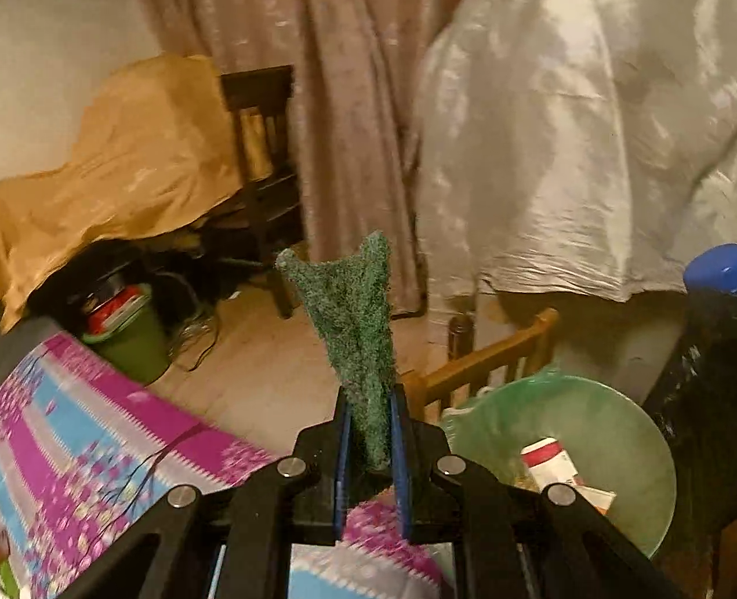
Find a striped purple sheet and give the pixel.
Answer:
(78,452)

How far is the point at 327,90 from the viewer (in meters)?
1.06

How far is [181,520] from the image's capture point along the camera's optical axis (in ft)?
0.18

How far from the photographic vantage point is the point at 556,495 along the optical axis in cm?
6.2

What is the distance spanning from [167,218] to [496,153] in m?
1.15

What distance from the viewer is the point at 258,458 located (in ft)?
1.21

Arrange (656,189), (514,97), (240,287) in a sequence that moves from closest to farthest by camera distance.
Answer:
(656,189), (514,97), (240,287)

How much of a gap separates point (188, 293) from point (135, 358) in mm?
369

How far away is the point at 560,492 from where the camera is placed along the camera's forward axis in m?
0.06

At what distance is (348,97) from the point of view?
1019 millimetres

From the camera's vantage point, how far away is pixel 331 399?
3.578 ft

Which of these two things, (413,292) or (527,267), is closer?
(527,267)

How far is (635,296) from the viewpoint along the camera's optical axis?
1.881ft

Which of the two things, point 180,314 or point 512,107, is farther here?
point 180,314

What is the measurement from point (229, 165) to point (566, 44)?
4.076 feet

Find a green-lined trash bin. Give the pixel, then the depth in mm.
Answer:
(601,423), 341 mm

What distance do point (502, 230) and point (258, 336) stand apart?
1088 mm

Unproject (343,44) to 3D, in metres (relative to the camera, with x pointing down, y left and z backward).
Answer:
(-0.824, 0.082, -0.929)

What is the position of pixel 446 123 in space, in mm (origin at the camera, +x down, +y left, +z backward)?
(-428, -188, -776)
